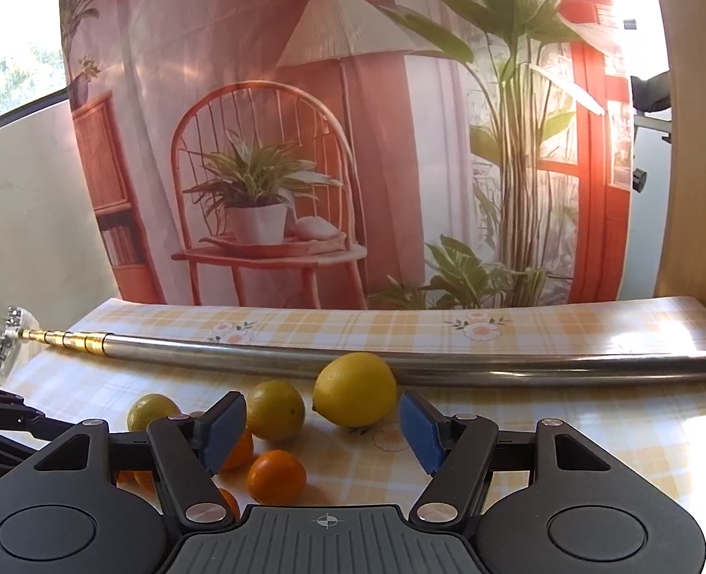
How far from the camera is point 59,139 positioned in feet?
3.10

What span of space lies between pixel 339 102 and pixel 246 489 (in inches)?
23.86

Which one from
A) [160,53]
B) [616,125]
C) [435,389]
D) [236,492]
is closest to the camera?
[236,492]

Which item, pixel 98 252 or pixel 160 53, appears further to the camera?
pixel 98 252

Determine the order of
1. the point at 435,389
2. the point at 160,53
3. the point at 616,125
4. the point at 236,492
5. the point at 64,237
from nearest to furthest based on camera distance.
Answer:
the point at 236,492 → the point at 435,389 → the point at 616,125 → the point at 160,53 → the point at 64,237

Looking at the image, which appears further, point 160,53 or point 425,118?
point 160,53

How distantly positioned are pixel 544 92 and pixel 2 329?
102.2 cm

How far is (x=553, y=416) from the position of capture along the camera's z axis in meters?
0.27

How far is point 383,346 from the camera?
38.9 cm

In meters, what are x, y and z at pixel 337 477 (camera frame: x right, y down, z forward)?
(-0.009, 0.130, 0.247)

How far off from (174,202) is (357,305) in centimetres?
47.3

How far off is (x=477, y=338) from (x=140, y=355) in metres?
0.36

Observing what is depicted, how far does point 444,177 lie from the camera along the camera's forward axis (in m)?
0.65

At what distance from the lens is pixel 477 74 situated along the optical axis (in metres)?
0.55

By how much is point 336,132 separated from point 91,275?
3.351 ft

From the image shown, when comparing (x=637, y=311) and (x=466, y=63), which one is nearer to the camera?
(x=637, y=311)

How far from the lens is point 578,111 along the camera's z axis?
51.8 centimetres

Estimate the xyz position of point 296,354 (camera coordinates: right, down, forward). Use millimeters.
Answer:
(-50, 60, 342)

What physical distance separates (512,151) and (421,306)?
348 millimetres

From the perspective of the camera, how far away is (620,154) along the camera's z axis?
1.708 ft

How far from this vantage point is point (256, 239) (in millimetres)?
800

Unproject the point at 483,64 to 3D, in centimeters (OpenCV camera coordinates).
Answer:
(21.5, -35.7, 53.6)

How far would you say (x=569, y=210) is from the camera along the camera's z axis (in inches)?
23.17
